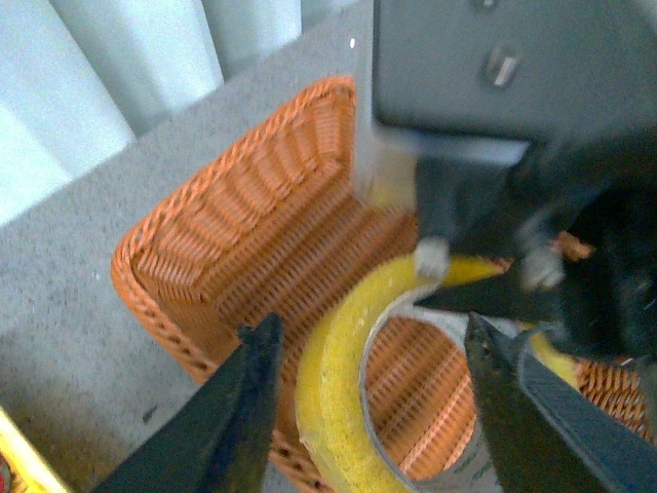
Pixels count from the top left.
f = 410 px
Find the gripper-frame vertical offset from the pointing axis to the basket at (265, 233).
8.0 cm down.
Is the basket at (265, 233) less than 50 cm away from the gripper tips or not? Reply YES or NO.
YES.
